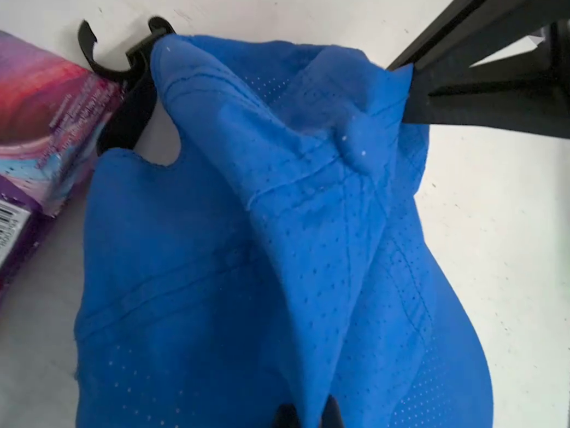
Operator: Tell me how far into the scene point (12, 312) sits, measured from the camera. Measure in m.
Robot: 0.154m
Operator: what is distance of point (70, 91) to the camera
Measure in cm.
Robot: 17.4cm
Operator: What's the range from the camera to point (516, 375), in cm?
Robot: 27.3cm
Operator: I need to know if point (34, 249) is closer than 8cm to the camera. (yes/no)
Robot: No
